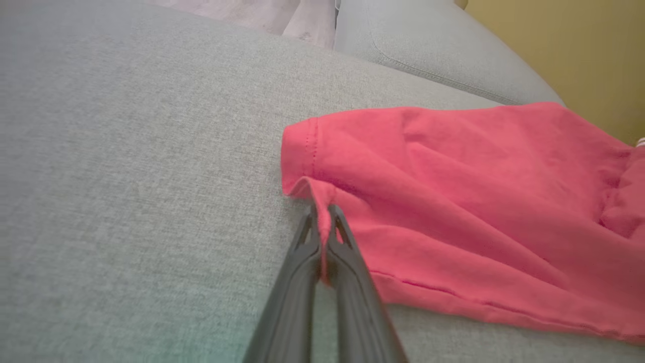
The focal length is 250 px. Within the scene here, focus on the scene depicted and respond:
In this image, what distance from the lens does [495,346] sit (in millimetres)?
118

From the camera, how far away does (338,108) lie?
0.667 feet

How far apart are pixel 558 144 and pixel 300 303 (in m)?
0.29

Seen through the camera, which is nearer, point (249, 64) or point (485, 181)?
point (485, 181)

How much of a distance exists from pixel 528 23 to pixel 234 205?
1.18 m

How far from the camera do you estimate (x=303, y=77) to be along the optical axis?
22.5 centimetres

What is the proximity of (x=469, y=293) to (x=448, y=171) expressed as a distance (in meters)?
0.08

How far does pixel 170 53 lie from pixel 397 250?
23.5cm

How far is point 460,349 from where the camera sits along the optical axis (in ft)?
0.37

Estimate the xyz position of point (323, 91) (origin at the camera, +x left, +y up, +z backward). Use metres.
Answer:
(-0.001, 0.089, -0.215)

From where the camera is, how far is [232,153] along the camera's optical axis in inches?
5.80

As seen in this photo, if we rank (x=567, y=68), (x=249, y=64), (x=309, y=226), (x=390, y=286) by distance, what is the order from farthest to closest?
(x=567, y=68)
(x=249, y=64)
(x=390, y=286)
(x=309, y=226)

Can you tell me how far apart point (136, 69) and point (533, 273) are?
0.30 m

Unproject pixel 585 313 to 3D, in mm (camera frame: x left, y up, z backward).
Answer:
(-149, -69, -129)

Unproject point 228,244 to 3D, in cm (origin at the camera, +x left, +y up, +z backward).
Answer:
(4.4, -2.5, -11.5)

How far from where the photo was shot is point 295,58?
25.1cm

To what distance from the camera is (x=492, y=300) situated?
12.3cm

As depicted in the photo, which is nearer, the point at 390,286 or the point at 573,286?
the point at 390,286

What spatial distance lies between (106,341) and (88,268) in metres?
0.03

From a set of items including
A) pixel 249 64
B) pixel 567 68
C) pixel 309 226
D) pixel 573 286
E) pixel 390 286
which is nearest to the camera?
pixel 309 226

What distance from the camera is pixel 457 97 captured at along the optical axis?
0.973 feet

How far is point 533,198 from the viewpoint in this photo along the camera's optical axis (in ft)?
0.48
